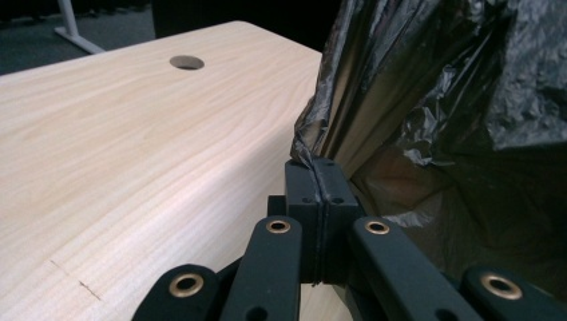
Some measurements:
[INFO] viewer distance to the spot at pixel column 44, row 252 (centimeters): 19.2
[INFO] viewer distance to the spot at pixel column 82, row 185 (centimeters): 23.6
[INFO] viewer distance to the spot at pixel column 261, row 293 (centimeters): 5.2
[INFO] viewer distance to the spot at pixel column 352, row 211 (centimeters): 8.0
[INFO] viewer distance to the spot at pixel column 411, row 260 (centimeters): 6.0
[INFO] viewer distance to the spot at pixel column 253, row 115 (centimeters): 36.5
